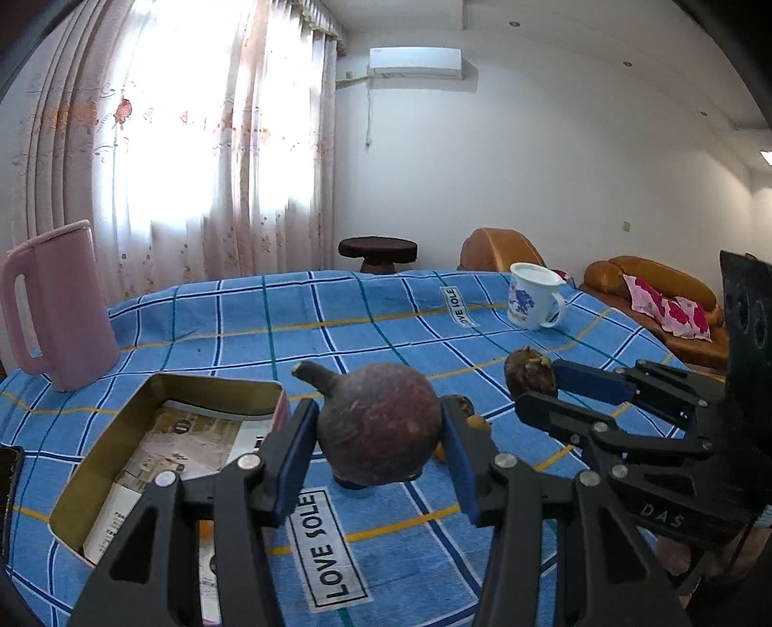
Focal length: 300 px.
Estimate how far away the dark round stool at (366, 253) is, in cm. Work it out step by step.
Actual size ≈ 57.7 cm
Edges: (338, 251), (415, 259)
Size in the image = √((415 − 338)² + (259 − 251)²) = 77 px
Depth = focal length × actual size ÷ size in the image = 300 × 57.7 ÷ 77 = 224.8 cm
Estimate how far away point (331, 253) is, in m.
2.50
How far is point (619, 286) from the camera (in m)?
1.82
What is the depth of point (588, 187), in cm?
196.4
